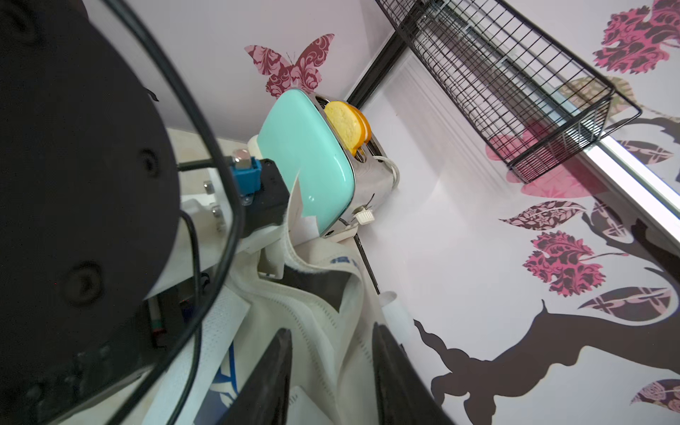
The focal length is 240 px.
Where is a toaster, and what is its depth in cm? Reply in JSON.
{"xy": [345, 182], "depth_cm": 37.8}
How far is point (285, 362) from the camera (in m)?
0.082
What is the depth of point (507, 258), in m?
0.396
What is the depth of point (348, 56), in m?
0.520
